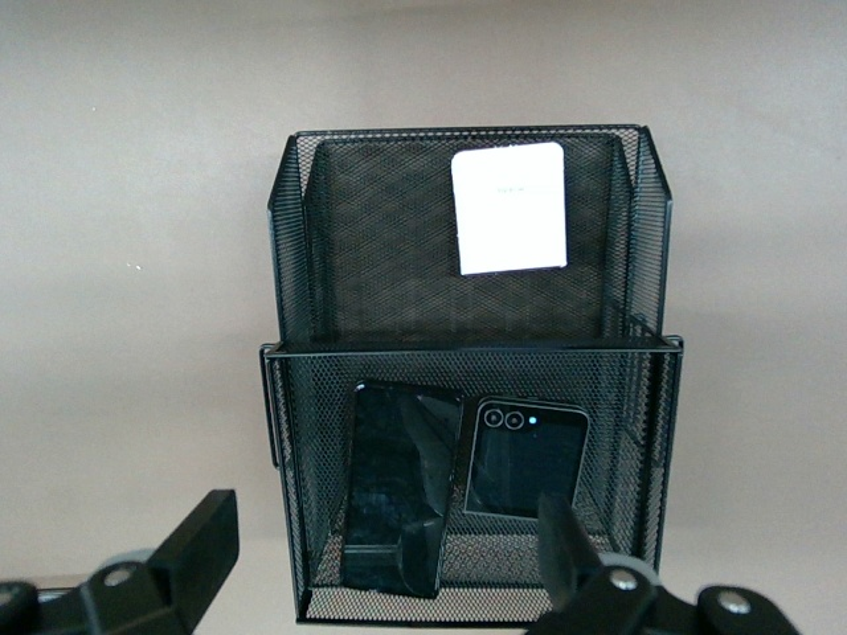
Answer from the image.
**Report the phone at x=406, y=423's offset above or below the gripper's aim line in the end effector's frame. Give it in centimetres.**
down 2.9 centimetres

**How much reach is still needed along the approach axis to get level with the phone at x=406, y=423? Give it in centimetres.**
17.1 centimetres

